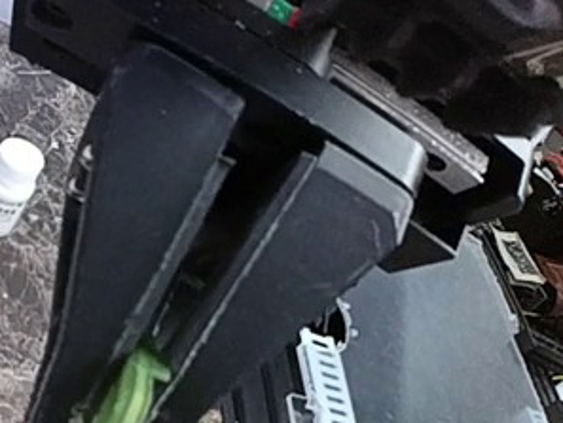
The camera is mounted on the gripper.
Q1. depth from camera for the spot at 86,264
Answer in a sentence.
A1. The spot at 86,264 appears at a camera distance of 94 millimetres.

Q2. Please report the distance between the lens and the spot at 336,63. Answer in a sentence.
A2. From where the picture was taken, the spot at 336,63 is about 113 millimetres away.

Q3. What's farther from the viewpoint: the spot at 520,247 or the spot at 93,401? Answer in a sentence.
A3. Between the spot at 520,247 and the spot at 93,401, the object deeper in the scene is the spot at 520,247.

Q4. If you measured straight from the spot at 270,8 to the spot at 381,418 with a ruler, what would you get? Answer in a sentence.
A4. The direct distance between the spot at 270,8 and the spot at 381,418 works out to 459 millimetres.

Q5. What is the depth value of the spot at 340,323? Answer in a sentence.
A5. The spot at 340,323 appears at a camera distance of 564 millimetres.

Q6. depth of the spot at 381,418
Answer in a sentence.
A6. From the lens, the spot at 381,418 is about 509 millimetres away.

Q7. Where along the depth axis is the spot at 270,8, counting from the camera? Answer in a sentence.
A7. The spot at 270,8 has a depth from the camera of 105 millimetres.

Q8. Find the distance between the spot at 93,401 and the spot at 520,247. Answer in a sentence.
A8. The direct distance between the spot at 93,401 and the spot at 520,247 works out to 3450 millimetres.

